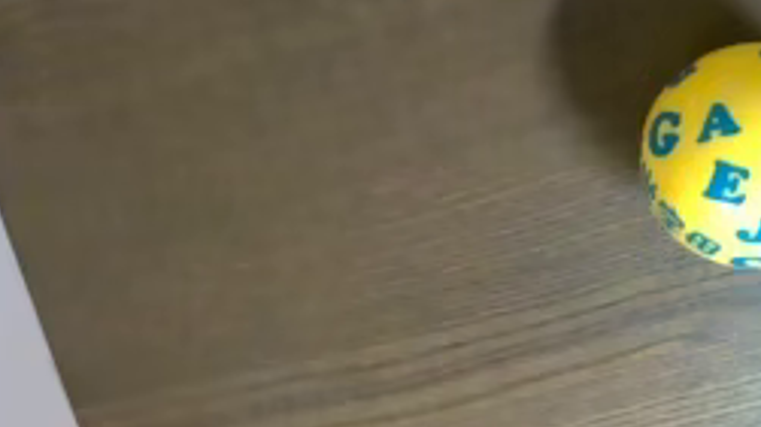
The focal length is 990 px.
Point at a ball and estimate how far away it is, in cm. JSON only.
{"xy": [756, 165], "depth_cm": 26.1}
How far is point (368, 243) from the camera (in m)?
0.338
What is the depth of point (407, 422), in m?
0.347
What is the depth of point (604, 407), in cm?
34.1
